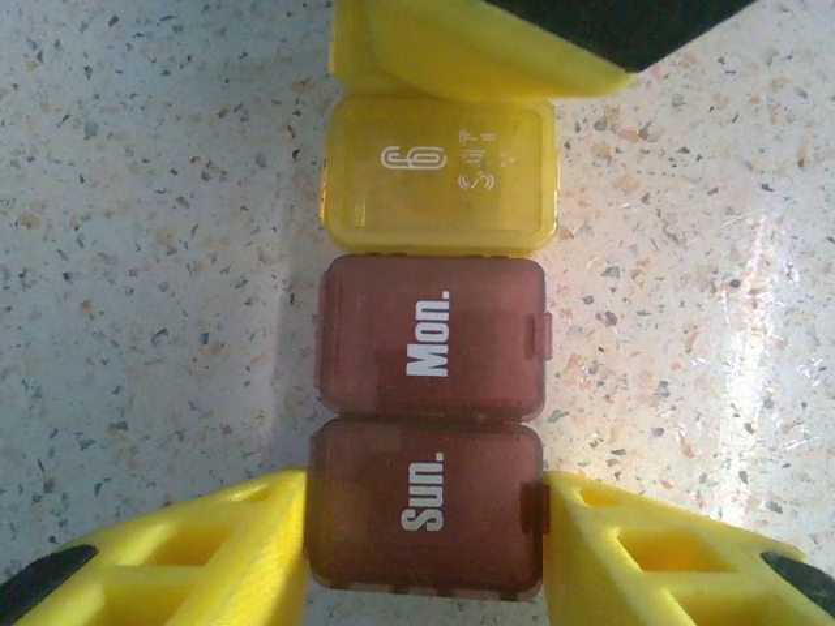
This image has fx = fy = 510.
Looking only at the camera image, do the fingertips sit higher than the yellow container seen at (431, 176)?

no

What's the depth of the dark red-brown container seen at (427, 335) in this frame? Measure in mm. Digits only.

87

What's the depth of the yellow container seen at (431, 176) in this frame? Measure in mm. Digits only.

90

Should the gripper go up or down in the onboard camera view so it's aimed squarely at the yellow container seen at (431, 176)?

up

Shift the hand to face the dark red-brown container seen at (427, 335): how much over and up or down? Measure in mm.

right 0, up 30

